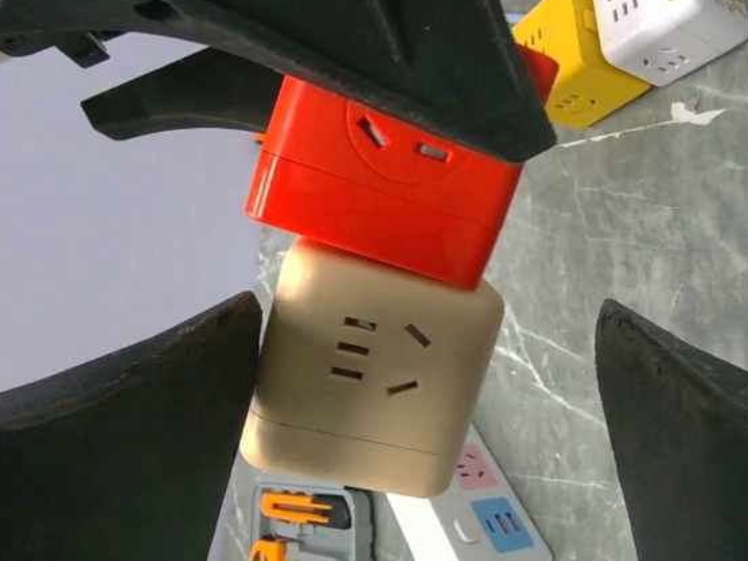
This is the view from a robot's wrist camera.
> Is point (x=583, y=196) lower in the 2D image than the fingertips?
No.
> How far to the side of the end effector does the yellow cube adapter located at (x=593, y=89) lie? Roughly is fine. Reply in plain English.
Roughly 9 cm to the right.
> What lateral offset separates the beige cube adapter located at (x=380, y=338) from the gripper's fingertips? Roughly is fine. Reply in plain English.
It's 1 cm to the left.
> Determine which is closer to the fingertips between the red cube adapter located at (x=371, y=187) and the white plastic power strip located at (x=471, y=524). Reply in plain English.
Pretty sure it's the red cube adapter.
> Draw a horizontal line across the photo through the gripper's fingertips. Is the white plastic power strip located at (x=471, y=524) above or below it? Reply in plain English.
The white plastic power strip located at (x=471, y=524) appears below the gripper's fingertips in the photo.
